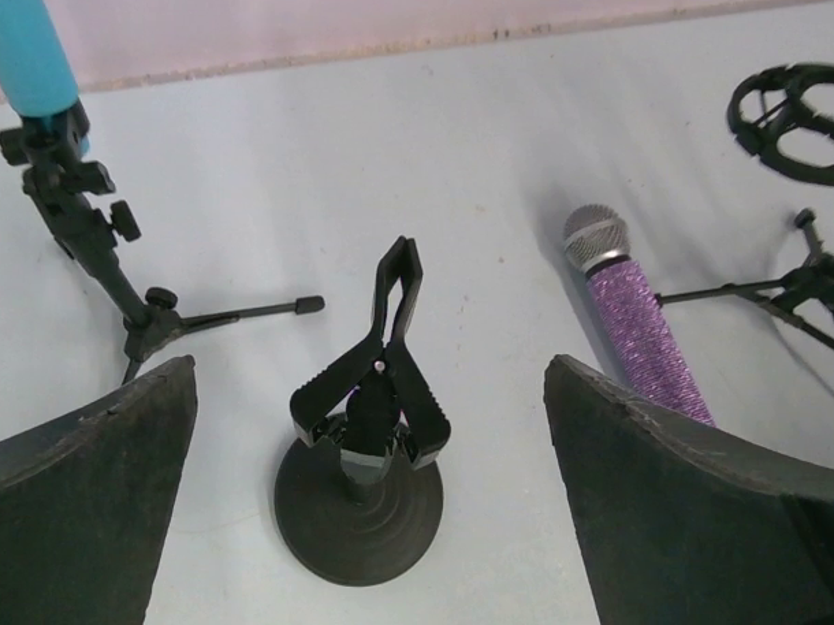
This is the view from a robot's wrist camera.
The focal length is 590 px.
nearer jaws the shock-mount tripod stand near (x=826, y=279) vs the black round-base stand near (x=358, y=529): the black round-base stand
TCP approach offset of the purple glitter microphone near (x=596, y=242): 23.6 cm
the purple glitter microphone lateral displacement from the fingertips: right by 16.8 cm
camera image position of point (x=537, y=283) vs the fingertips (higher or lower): higher
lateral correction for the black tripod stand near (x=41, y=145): left
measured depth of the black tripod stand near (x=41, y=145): 27.9 cm
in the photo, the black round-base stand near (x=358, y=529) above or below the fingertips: below
